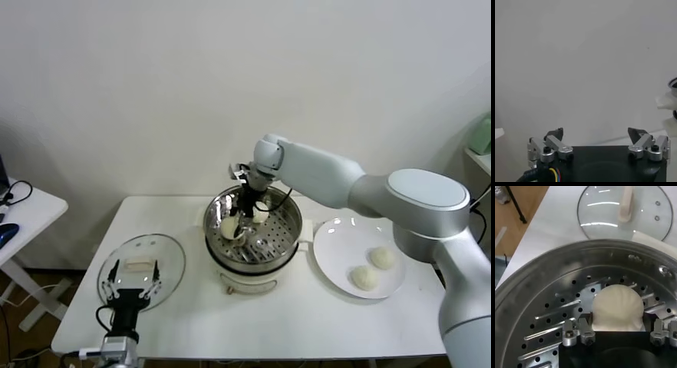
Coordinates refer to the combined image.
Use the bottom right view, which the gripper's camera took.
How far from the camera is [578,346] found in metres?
0.15

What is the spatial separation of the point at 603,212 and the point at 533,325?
0.37 m

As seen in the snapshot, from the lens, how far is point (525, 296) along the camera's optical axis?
0.784ft

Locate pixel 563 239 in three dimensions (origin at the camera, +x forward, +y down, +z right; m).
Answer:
(0.472, -0.104, -0.061)

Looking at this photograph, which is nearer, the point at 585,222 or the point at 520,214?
the point at 585,222

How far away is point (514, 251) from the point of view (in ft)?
4.47

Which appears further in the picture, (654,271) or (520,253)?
(520,253)

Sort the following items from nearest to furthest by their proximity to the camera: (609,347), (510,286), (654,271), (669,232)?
(609,347), (510,286), (654,271), (669,232)

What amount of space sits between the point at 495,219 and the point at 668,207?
1.46 meters

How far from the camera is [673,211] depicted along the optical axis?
1.499 feet

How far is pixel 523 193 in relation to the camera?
154.8 cm

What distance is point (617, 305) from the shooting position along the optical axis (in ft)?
0.73

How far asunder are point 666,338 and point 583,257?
0.15 metres

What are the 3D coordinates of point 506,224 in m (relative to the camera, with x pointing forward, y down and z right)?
(1.458, -0.433, -0.645)

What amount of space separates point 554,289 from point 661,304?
6.58 inches

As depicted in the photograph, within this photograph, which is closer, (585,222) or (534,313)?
(534,313)

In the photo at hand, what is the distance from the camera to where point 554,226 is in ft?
1.61

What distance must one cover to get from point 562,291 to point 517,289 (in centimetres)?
7.0

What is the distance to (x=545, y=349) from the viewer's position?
241 mm

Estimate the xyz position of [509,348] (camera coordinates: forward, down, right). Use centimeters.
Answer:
(24.1, 9.8, -10.5)

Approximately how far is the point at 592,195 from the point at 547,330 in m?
0.43

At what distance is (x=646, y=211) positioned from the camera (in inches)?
18.18

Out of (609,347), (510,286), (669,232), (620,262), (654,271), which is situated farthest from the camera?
(669,232)
